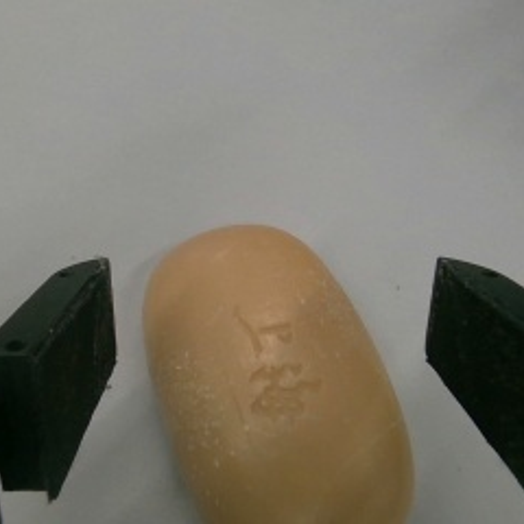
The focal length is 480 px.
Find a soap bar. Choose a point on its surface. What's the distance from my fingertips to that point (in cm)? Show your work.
Where the fingertips would meet: pixel (263, 293), depth ≈ 11.4 cm
Soap bar: pixel (282, 415), depth ≈ 11.0 cm
Ahead = object depth - fingertip depth = 11.0 - 11.4 = -0.4 cm
Right of the fingertips ≈ 0.4 cm
Down from the fingertips ≈ 2.8 cm
Total distance = √(ahead² + right² + down²) = √((-0.4)² + 0.4² + 2.8²) = 2.9 cm
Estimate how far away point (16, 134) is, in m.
0.18
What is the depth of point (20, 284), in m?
0.15
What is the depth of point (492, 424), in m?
0.08
